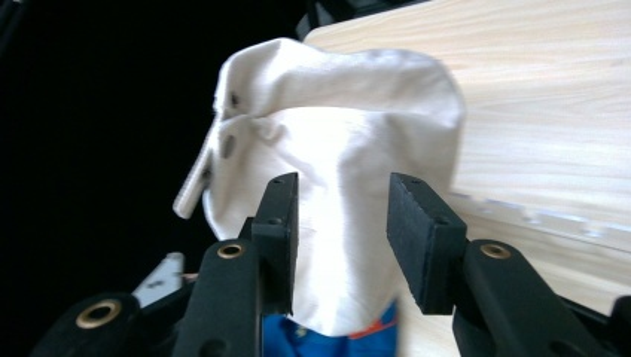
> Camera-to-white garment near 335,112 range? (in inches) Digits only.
7.4
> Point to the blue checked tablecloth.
not in view
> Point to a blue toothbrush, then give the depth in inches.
blue toothbrush not visible
